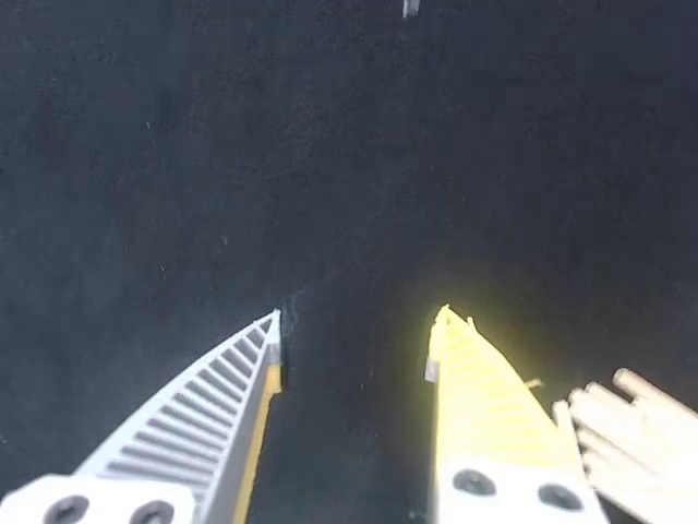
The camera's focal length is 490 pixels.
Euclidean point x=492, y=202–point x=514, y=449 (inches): 5.1
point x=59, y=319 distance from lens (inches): 7.3
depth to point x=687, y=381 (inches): 7.8
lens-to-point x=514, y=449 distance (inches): 3.4
